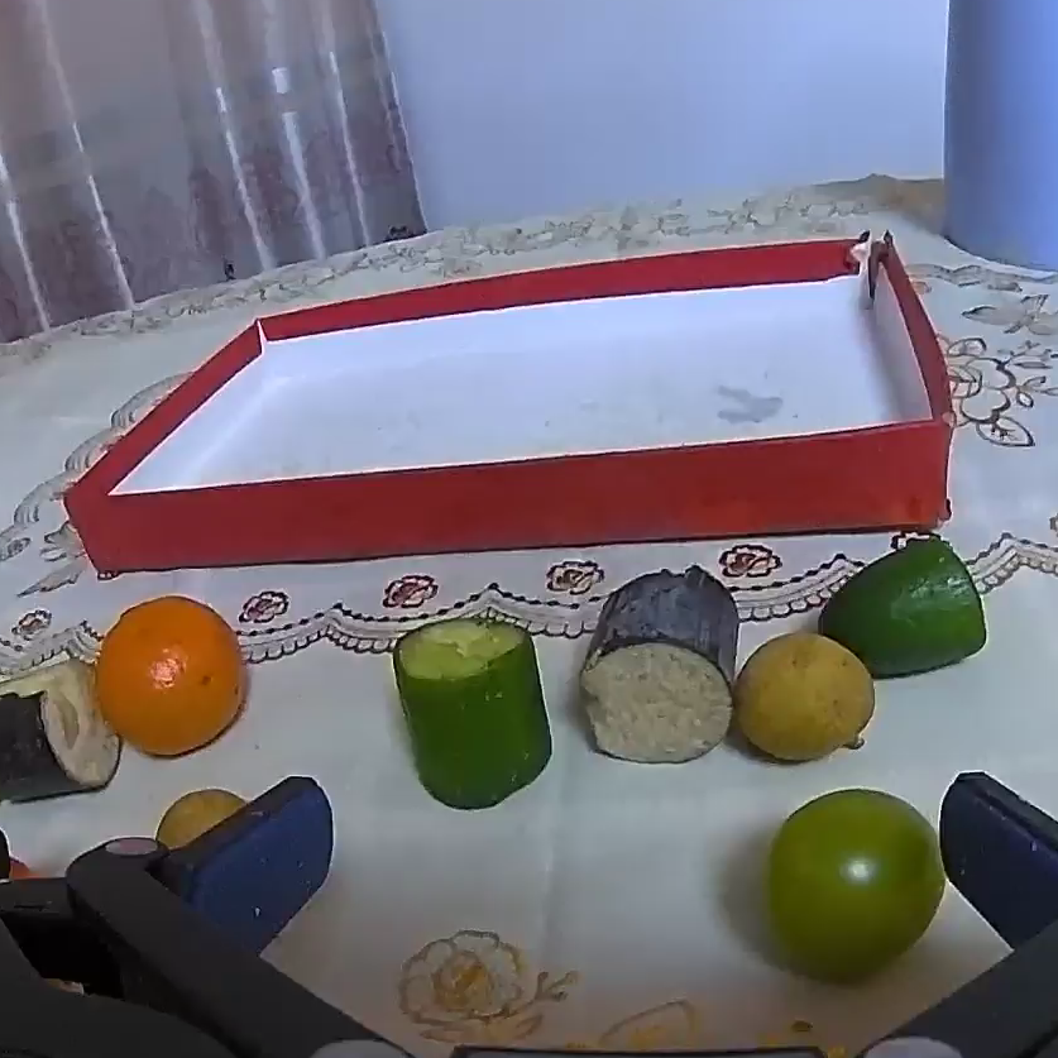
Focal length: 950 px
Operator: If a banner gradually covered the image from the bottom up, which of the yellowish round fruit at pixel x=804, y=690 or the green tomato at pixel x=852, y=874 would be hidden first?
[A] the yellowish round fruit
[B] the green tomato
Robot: B
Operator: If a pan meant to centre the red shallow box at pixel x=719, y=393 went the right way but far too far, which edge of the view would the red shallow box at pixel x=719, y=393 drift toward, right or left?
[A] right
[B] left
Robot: B
